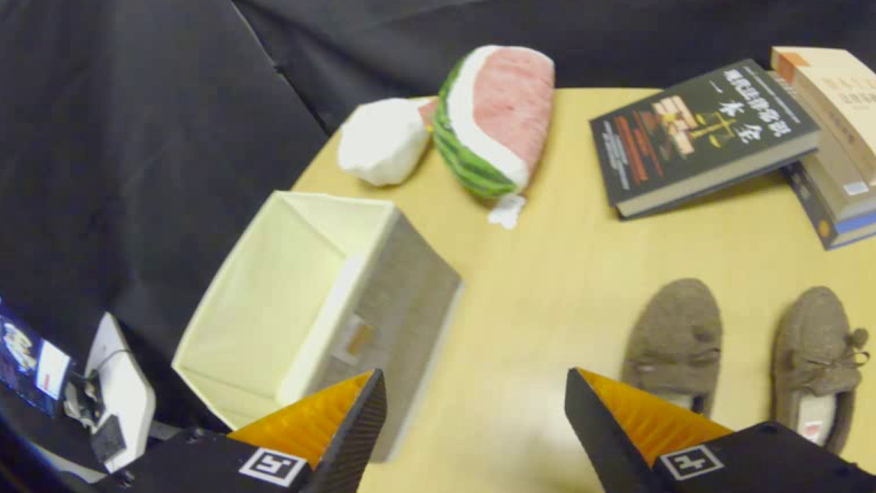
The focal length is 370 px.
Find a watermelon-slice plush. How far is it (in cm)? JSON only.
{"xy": [491, 120], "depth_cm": 43.3}
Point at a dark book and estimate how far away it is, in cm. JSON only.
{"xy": [697, 133], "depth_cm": 36.3}
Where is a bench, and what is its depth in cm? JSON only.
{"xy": [543, 274], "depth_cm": 40.4}
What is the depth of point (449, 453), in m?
0.29
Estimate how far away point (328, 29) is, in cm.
74.8
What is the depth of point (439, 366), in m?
0.36
